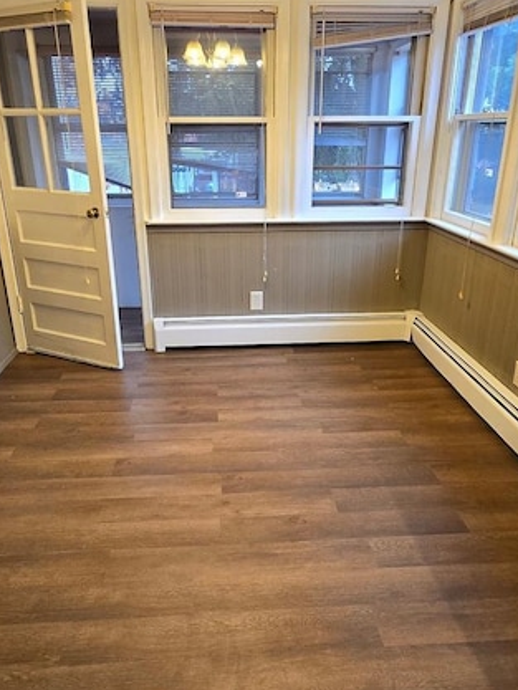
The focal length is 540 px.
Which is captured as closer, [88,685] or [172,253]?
[88,685]

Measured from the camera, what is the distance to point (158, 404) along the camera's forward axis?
2.91 metres

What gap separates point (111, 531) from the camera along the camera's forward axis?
1.98 m

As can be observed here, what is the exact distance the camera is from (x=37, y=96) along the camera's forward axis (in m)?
3.01

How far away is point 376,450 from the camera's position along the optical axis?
2485mm

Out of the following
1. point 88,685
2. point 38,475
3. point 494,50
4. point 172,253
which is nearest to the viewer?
point 88,685

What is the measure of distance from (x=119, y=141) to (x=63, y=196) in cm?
150

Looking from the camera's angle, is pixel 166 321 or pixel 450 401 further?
pixel 166 321

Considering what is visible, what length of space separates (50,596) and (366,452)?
4.69 ft

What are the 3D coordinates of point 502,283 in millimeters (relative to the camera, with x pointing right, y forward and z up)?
(1183, 2715, 294)

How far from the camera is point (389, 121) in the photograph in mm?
3423

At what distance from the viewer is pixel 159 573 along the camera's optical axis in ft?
5.88

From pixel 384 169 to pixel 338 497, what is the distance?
2.29m

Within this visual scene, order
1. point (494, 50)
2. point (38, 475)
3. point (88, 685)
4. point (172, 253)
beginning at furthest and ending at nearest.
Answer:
point (172, 253) → point (494, 50) → point (38, 475) → point (88, 685)

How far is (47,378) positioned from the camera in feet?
10.6

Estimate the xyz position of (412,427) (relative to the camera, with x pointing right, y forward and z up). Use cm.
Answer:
(75, 269, -41)

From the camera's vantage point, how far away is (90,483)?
226 centimetres

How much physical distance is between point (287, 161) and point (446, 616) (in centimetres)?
267

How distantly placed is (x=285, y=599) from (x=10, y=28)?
3.14 m

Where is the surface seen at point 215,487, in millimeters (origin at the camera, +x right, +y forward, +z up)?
(-185, 2234, -597)

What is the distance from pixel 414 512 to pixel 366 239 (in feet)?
6.56

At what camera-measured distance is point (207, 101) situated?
3.34 m

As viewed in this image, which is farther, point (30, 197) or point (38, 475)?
point (30, 197)
